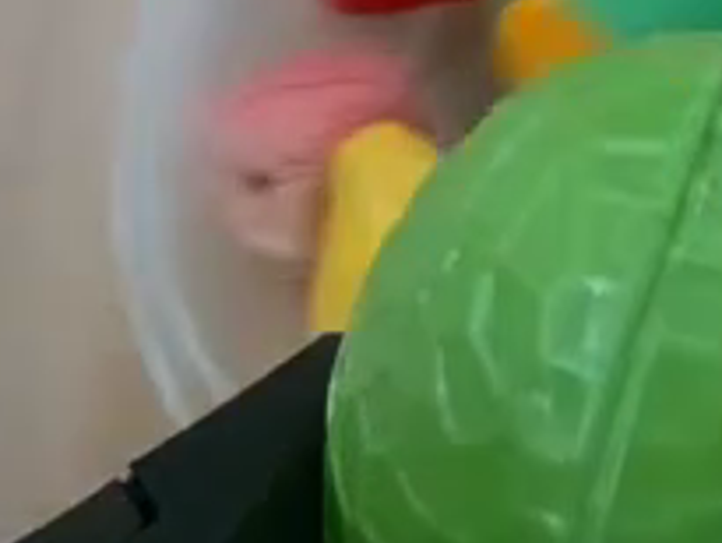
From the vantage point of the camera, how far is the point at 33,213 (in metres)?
0.18

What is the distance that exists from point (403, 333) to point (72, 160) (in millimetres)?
114

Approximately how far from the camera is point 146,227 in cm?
18.1

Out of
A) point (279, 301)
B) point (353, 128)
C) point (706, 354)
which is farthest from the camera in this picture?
point (279, 301)

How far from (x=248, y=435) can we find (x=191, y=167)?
10.4 centimetres

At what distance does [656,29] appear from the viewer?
14.6 centimetres

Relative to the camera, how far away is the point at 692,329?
0.220ft

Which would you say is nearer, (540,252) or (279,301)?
(540,252)

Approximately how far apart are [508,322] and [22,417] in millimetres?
122

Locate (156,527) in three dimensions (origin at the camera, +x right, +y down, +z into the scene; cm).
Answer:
(-1.2, 1.5, 7.1)

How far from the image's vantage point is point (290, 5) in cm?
18.8

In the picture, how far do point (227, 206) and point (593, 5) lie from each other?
60 millimetres

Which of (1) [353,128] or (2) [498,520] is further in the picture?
(1) [353,128]

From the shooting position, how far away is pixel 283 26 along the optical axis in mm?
188

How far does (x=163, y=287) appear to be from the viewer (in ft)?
0.60

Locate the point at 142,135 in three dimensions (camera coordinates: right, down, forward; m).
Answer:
(-0.033, -0.021, 0.182)

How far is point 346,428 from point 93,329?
104 millimetres

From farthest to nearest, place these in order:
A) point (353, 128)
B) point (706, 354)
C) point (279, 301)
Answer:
point (279, 301) → point (353, 128) → point (706, 354)

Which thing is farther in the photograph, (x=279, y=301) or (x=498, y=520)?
(x=279, y=301)

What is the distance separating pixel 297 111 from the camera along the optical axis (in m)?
0.16

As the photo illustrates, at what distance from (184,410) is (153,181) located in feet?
0.12

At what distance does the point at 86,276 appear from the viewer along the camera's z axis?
0.18 metres

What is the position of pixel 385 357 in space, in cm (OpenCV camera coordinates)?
(0.2, 0.6, 7.9)
